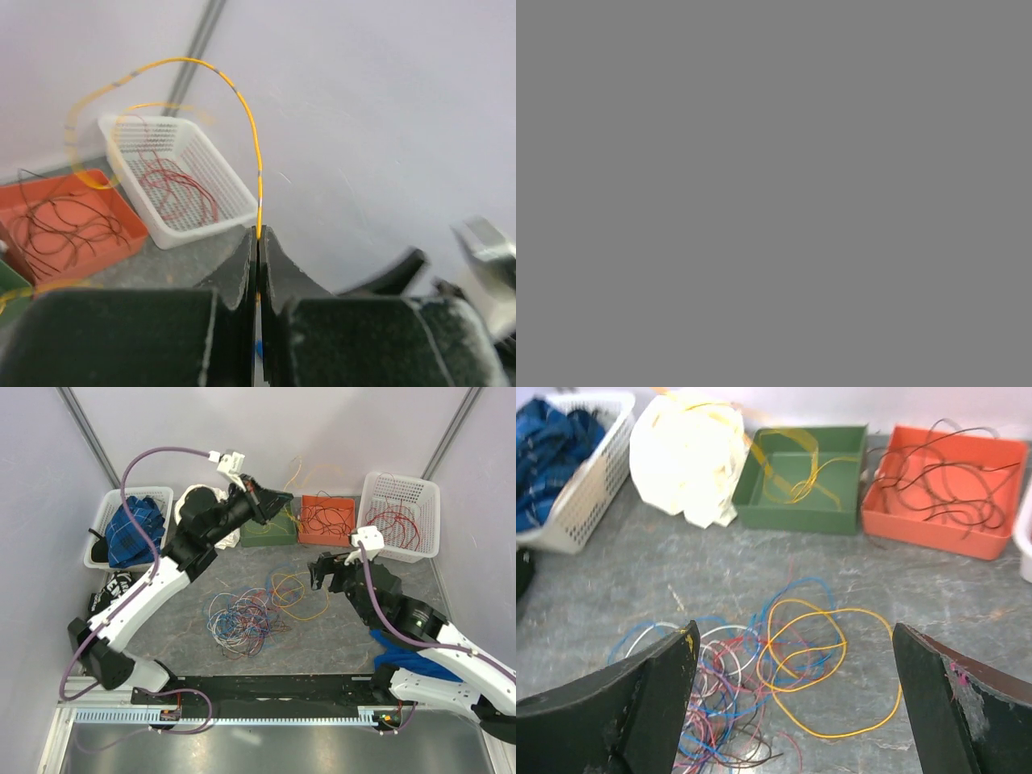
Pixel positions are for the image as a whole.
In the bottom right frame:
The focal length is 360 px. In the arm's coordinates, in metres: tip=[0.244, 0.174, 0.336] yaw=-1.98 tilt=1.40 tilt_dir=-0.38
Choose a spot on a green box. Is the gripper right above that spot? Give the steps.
Green box: at (802, 517)
Where the gripper would land: (847, 735)
Offset right in the picture ≈ -0.042 m
Offset up in the picture ≈ 0.303 m
Picture right, in the arm's axes = (cos(yaw), sin(yaw)) = (cos(-1.98), sin(-1.98)) = (-0.398, -0.917)
Picture up, in the arm's axes = (-sin(yaw), cos(yaw)) = (0.917, -0.398)
Move = offset right × picture right + offset up × picture up = -0.042 × (-0.398, -0.917) + 0.303 × (0.917, -0.398) = (0.295, -0.082) m
New position = tip + move = (0.244, 0.174) + (0.295, -0.082) = (0.539, 0.092) m
Distance to move = √(0.295² + (-0.082)²) = 0.306 m
Lined up (within 0.02 m)? 0.306 ≥ 0.02, so no
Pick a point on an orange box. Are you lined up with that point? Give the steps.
Orange box: at (929, 540)
Where the gripper would land: (847, 735)
Offset right in the picture ≈ 0.138 m
Offset up in the picture ≈ 0.252 m
Picture right, in the arm's axes = (cos(yaw), sin(yaw)) = (cos(-1.98), sin(-1.98)) = (-0.398, -0.917)
Picture up, in the arm's axes = (-sin(yaw), cos(yaw)) = (0.917, -0.398)
Move = offset right × picture right + offset up × picture up = 0.138 × (-0.398, -0.917) + 0.252 × (0.917, -0.398) = (0.176, -0.227) m
New position = tip + move = (0.244, 0.174) + (0.176, -0.227) = (0.420, -0.053) m
Distance to move = √(0.176² + (-0.227)²) = 0.287 m
Lined up (within 0.02 m)? 0.287 ≥ 0.02, so no
